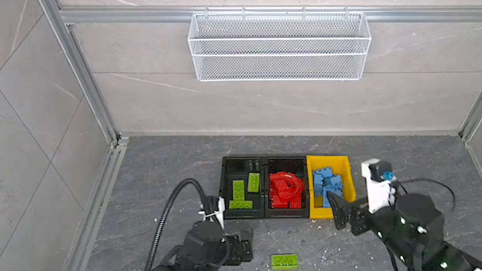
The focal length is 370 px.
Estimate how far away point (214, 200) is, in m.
0.736
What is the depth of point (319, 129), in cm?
125.8
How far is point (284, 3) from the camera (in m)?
0.927
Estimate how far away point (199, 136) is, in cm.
123.0
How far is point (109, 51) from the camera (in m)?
1.027
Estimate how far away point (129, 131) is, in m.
1.259
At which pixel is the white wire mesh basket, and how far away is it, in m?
(320, 53), 1.014 m
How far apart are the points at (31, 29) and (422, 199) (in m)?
0.927
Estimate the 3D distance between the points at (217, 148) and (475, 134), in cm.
86.7
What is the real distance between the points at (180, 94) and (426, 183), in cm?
79.9
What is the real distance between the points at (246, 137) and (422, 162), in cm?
57.2
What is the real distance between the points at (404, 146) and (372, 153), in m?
0.116
